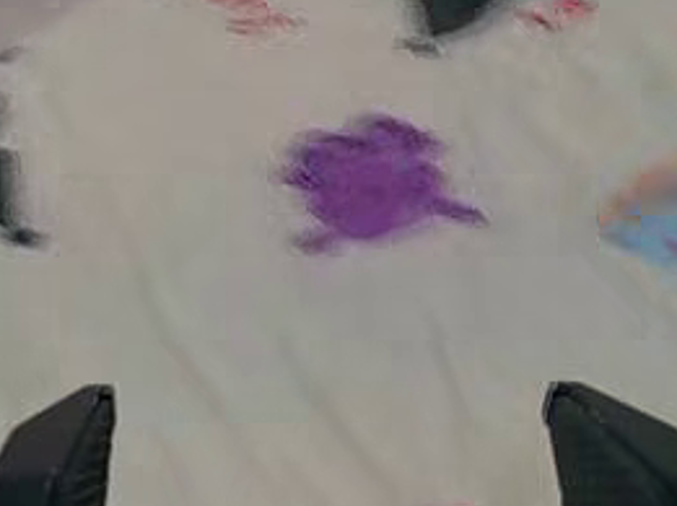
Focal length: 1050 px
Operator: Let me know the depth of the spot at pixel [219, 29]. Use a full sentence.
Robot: In camera coordinates, the spot at pixel [219, 29] has a depth of 0.659 metres.
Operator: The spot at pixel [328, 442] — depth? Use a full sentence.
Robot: The depth at the spot at pixel [328, 442] is 0.391 metres.
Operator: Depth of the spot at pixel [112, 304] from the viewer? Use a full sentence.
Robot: The range from the camera to the spot at pixel [112, 304] is 0.448 metres.
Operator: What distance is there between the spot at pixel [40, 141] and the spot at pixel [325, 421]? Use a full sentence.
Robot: In the real scene, the spot at pixel [40, 141] and the spot at pixel [325, 421] are separated by 0.248 metres, point to point.
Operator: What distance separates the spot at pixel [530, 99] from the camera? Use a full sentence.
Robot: The depth of the spot at pixel [530, 99] is 0.589 metres.
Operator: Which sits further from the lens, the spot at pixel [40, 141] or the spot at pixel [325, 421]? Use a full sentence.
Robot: Ranking the spot at pixel [325, 421] and the spot at pixel [40, 141] by depth, the farther comes out as the spot at pixel [40, 141].
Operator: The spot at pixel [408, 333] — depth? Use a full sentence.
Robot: The spot at pixel [408, 333] lies at roughly 0.443 metres from the camera.
